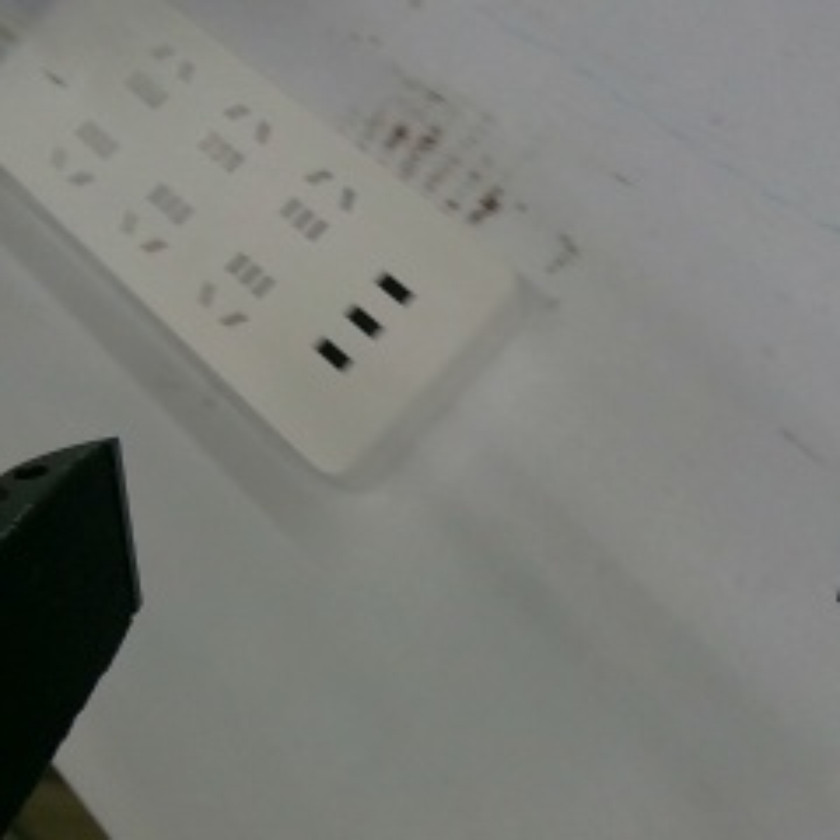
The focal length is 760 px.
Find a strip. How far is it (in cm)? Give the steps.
Location: (243, 246)
Edges: (145, 310), (320, 119)
Apparent size = √((320 − 145)² + (310 − 119)²) = 259 px
Actual size ≈ 8.7 cm
Distance from the camera = focal length × actual size ÷ apparent size = 760 × 8.7 ÷ 259 = 25.5 cm
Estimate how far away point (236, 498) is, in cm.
25.8
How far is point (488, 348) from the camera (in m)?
0.25
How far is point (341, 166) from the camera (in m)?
0.25
